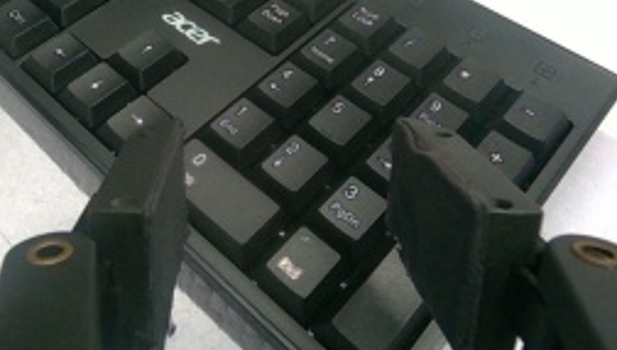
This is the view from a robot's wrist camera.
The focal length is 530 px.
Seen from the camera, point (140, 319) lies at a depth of 7.3cm.
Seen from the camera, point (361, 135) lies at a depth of 14.8cm.
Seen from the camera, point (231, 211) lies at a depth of 13.0cm.
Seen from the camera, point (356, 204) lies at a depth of 13.5cm.
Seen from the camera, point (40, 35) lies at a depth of 15.8cm.
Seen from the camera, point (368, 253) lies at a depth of 13.3cm.
